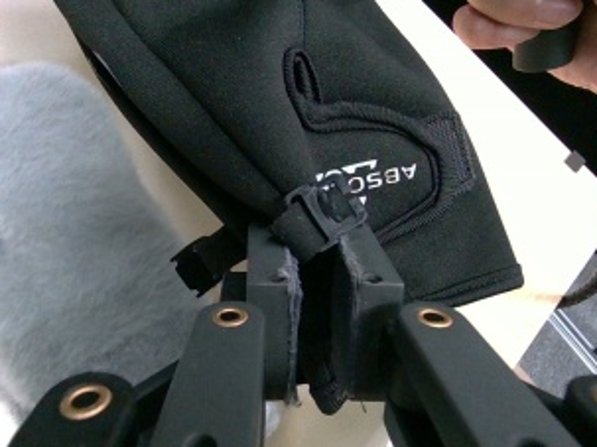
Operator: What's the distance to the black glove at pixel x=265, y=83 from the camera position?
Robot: 9.3 centimeters
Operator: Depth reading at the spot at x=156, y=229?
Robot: 20.1 centimeters
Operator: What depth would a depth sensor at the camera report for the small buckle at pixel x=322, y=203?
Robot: 9.3 centimeters
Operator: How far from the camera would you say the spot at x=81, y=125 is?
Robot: 21.2 centimeters
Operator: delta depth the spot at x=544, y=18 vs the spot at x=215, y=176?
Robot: 9.9 centimeters
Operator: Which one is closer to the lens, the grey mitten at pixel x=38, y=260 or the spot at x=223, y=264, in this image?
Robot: The spot at x=223, y=264
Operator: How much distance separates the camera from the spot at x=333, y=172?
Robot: 10.3 centimeters
